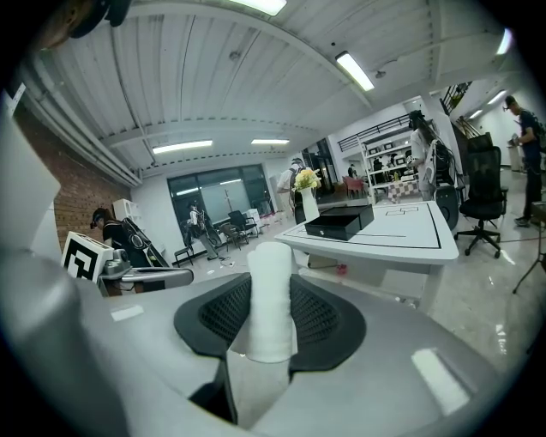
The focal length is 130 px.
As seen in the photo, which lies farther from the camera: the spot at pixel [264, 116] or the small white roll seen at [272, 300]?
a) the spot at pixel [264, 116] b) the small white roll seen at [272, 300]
a

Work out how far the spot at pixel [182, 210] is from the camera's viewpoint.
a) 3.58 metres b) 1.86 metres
a

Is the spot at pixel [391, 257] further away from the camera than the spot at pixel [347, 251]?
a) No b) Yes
a

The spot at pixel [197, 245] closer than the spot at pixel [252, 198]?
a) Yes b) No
a

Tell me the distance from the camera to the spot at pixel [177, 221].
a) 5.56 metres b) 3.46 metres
b

